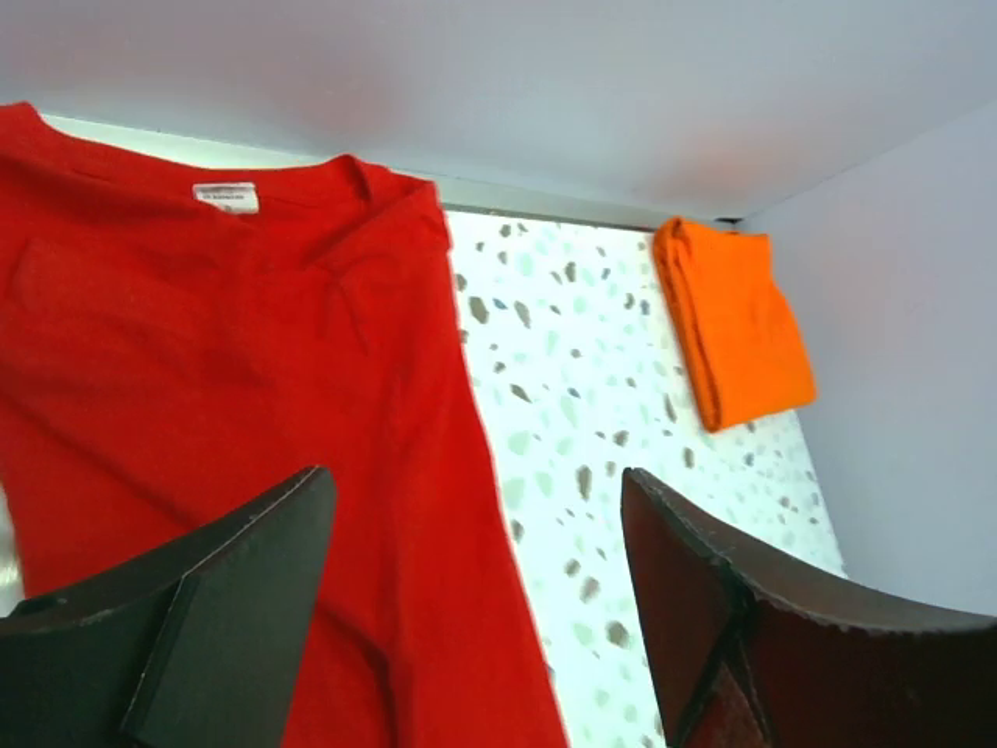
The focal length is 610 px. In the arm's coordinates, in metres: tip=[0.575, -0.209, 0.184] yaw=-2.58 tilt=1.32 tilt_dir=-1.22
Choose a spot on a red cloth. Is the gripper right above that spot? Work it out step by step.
Red cloth: pixel (198, 351)
Where the gripper would land: (248, 545)
Gap right in the image ~ -0.036 m
Gap up in the image ~ 0.080 m
Image right, in the arm's axes = (cos(yaw), sin(yaw)) = (cos(-2.58), sin(-2.58)) = (-0.846, -0.533)
Image up, in the arm's axes = (-sin(yaw), cos(yaw)) = (0.533, -0.846)
Move = gap right * image right + gap up * image up = -0.036 * (-0.846, -0.533) + 0.080 * (0.533, -0.846) = (0.073, -0.048) m
New position = tip + move = (0.575, -0.209) + (0.073, -0.048) = (0.648, -0.257) m
Length of the move = sqrt(0.073**2 + (-0.048)**2) = 0.087 m
Lined up (within 0.02 m)? 0.087 >= 0.02, so no
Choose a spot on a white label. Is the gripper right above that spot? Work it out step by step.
White label: pixel (229, 195)
Where the gripper would land: (248, 545)
Gap right in the image ~ -0.038 m
Gap up in the image ~ 0.163 m
Image right, in the arm's axes = (cos(yaw), sin(yaw)) = (cos(-2.58), sin(-2.58)) = (-0.846, -0.533)
Image up, in the arm's axes = (-sin(yaw), cos(yaw)) = (0.533, -0.846)
Move = gap right * image right + gap up * image up = -0.038 * (-0.846, -0.533) + 0.163 * (0.533, -0.846) = (0.119, -0.118) m
New position = tip + move = (0.575, -0.209) + (0.119, -0.118) = (0.694, -0.327) m
Length of the move = sqrt(0.119**2 + (-0.118)**2) = 0.168 m
Lined up (within 0.02 m)? 0.168 >= 0.02, so no
